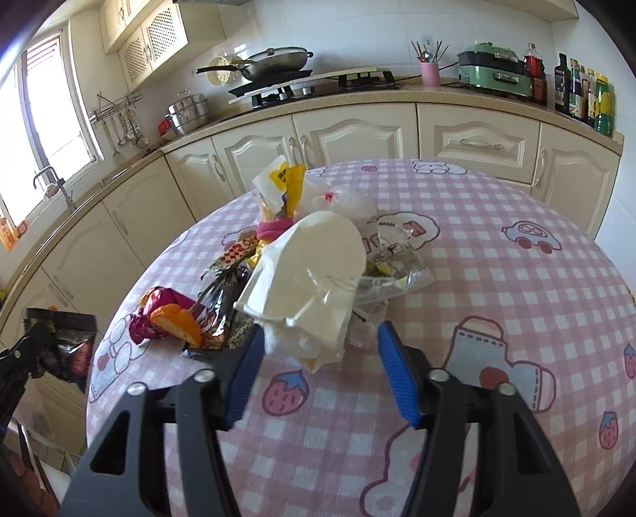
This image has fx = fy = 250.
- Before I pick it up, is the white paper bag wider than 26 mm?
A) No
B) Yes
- B)
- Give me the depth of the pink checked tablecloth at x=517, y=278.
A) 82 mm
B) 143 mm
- B)
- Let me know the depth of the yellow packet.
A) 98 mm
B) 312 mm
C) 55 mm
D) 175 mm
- D)
